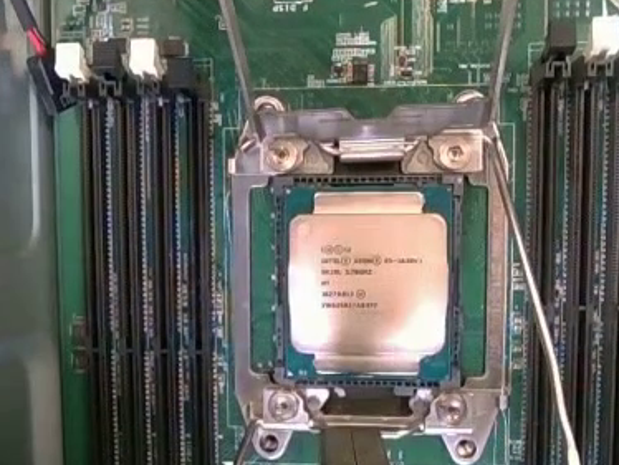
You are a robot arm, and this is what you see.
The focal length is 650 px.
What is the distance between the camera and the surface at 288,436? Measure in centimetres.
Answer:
18.7 centimetres
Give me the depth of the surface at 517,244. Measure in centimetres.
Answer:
17.9 centimetres
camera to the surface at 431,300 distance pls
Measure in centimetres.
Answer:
17.6 centimetres
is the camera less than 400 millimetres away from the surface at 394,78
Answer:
Yep
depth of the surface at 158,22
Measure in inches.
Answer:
7.4 inches
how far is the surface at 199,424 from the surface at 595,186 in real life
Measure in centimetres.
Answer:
13.0 centimetres
